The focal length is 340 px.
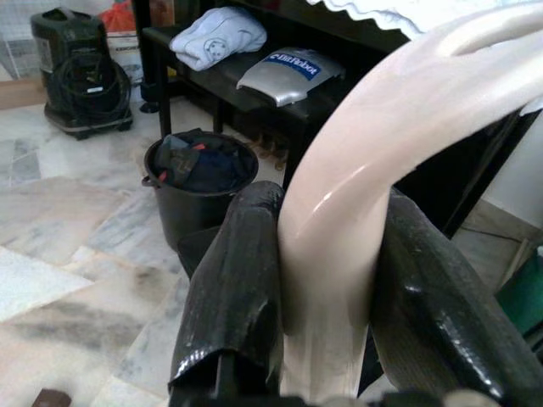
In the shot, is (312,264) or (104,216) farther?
(104,216)

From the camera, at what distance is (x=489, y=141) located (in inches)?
29.93

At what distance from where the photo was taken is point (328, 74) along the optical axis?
2.776 feet

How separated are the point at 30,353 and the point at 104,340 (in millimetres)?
152

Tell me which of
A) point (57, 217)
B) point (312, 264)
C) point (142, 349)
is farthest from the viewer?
point (57, 217)

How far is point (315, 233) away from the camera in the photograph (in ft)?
0.20

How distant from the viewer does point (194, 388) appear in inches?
2.62

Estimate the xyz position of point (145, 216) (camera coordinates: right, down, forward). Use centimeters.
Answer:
(-41.8, 7.1, 109.9)

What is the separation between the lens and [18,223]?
1.01 meters

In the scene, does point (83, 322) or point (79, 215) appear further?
point (79, 215)

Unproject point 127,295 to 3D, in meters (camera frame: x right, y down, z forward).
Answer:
(-0.384, 0.262, 0.883)

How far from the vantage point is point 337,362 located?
0.264 ft

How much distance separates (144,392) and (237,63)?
0.82 metres

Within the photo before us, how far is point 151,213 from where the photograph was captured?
111.2cm

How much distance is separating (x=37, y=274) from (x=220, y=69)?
72.4 cm

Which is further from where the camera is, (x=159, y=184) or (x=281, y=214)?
(x=159, y=184)

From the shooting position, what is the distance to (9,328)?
78.7 centimetres

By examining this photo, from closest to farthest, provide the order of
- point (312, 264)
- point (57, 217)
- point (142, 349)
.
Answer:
point (312, 264), point (142, 349), point (57, 217)

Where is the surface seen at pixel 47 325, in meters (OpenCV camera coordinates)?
(-0.540, 0.311, 0.804)

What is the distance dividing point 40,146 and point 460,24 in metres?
1.55

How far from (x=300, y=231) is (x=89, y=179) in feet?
4.31

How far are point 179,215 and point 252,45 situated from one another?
519mm

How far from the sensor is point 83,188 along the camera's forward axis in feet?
3.80
